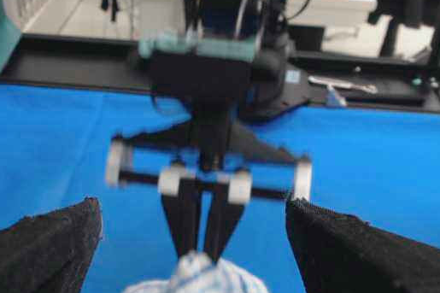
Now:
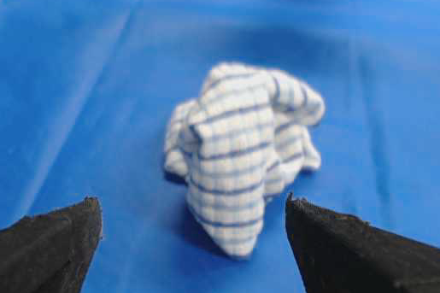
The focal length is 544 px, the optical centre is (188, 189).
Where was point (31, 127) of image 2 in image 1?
out of view
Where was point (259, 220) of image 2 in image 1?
out of view
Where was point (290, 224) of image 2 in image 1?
on the gripper
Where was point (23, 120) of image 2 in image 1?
out of view
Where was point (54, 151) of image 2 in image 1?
out of view
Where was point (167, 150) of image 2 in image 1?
out of view
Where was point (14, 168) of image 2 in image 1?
out of view
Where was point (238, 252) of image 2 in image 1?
out of view
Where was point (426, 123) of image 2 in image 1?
hidden
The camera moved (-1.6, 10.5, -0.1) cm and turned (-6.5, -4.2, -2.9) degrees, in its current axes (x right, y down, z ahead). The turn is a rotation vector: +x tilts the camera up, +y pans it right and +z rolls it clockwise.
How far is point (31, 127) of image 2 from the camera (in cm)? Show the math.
Match in image 1: out of view, so can't triangulate
Depth ≈ 49.5 cm
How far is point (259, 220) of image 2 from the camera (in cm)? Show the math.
Match in image 1: out of view, so can't triangulate
Depth ≈ 39.5 cm
